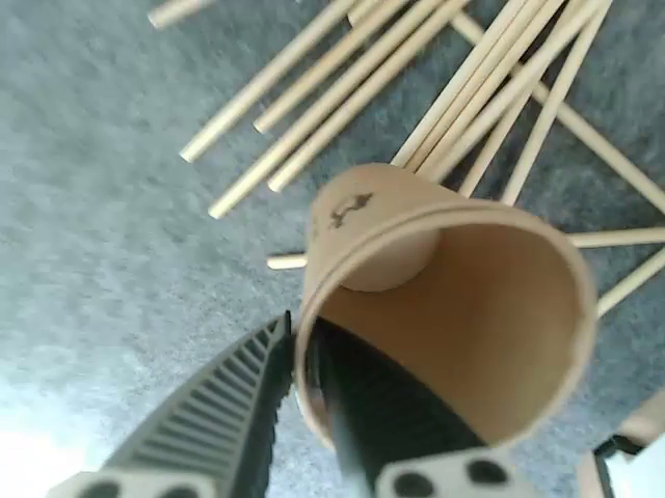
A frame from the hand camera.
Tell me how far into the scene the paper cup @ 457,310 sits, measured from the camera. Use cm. 17.3 cm.
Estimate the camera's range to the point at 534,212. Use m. 0.207 m.
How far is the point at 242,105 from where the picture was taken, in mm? 200 mm.
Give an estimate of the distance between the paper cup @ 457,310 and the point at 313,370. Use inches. 3.0 in.
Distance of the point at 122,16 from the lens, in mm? 196 mm.
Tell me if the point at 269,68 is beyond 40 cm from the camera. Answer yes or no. No.
